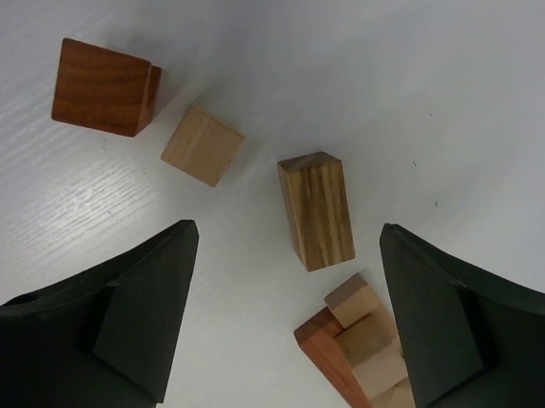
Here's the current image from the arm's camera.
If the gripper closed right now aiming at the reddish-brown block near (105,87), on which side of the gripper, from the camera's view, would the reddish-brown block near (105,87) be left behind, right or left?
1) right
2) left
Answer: 2
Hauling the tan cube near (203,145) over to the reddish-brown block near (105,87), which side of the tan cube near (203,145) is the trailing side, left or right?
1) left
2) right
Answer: 2
